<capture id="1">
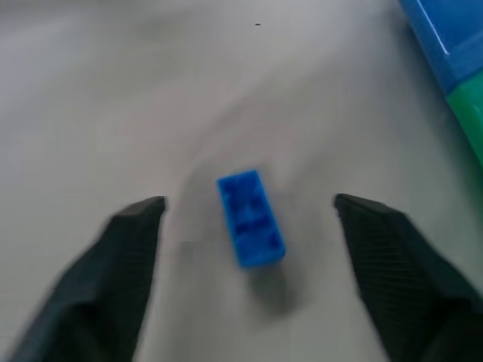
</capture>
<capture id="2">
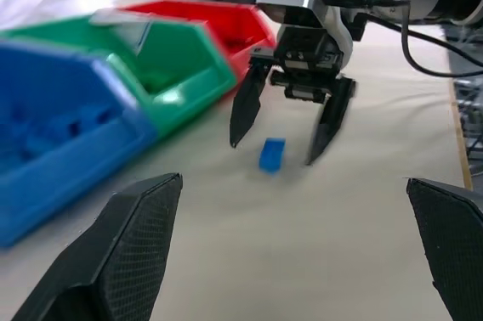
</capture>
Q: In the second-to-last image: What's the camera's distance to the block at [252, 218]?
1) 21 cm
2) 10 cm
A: 2
